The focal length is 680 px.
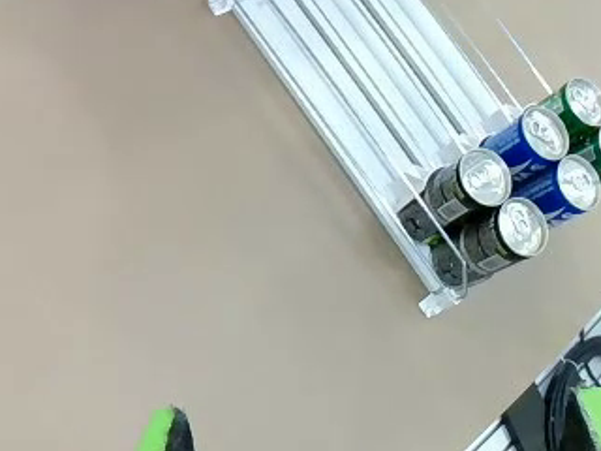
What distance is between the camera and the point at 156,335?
1.786 ft

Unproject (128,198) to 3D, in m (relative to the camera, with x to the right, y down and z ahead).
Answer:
(-0.147, -0.023, 0.570)

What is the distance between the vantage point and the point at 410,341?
0.62 meters

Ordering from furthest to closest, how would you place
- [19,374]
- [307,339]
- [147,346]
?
[307,339] > [147,346] > [19,374]

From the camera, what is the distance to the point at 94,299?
0.54m

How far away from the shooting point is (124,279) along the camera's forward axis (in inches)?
21.62

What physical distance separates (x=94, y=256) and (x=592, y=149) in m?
0.46

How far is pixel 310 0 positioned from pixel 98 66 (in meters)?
0.24

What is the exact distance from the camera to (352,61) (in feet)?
2.25

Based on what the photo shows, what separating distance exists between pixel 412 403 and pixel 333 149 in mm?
249

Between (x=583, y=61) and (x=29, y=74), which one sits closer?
(x=29, y=74)

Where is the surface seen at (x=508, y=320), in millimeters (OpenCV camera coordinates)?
(211, 97, 667)

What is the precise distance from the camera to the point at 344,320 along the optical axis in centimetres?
60.5

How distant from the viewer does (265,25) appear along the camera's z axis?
0.66m

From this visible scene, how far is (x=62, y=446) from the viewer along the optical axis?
492 mm

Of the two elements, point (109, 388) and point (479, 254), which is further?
point (479, 254)

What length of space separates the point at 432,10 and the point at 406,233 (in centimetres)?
28.9

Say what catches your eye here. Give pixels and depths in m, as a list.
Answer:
- rack (367, 64): 0.692 m
